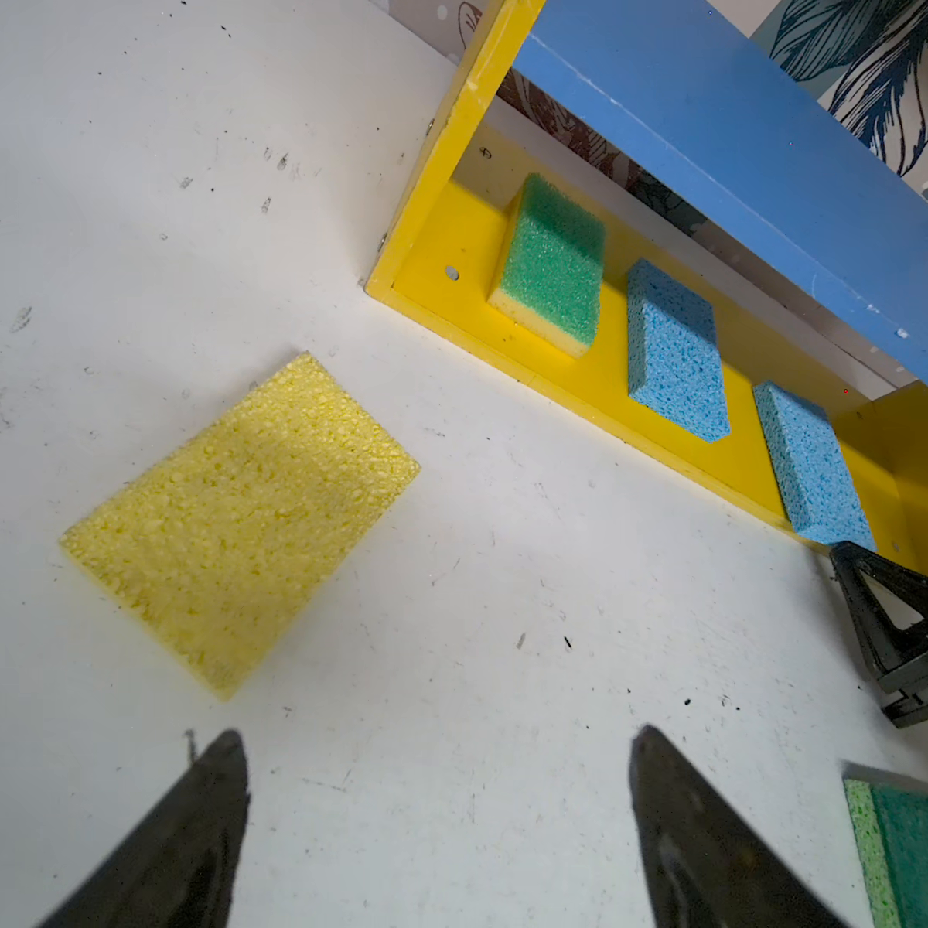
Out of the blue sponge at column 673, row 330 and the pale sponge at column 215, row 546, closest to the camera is the pale sponge.
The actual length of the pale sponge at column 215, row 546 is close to 0.12 m.
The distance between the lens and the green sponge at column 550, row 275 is 0.33 m.
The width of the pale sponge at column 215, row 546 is 0.07 m.
